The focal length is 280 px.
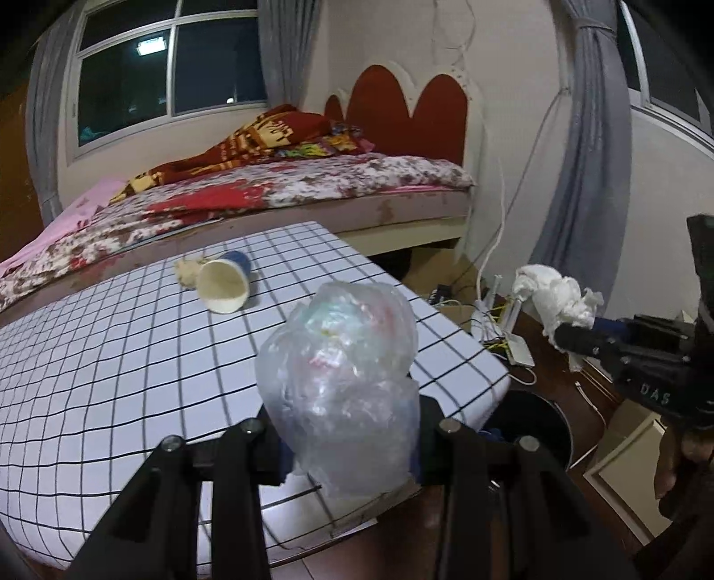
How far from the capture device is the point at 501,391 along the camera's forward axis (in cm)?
23.4

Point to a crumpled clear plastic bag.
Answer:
[341,384]

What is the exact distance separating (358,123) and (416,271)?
1.050 meters

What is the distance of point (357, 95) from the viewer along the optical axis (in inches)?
52.61

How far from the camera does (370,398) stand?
0.079 meters

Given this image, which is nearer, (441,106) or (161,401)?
(161,401)

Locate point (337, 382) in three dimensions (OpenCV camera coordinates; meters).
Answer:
(-0.004, 0.024, 0.083)

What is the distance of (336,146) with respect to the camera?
4.255ft

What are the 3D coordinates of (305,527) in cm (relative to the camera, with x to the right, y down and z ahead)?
(-3.1, 16.0, 14.6)

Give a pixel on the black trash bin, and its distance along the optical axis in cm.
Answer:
(536, 419), 44.1 cm

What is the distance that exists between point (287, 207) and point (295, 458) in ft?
2.098

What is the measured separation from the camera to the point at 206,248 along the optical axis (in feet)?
1.676

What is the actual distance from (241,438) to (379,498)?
16.0 centimetres

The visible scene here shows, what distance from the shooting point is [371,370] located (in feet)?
0.284

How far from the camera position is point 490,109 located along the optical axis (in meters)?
0.751

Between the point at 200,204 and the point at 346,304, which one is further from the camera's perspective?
the point at 200,204

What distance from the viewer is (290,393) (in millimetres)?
83

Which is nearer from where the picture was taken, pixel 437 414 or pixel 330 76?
pixel 437 414

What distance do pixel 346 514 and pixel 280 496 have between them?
5.1 cm
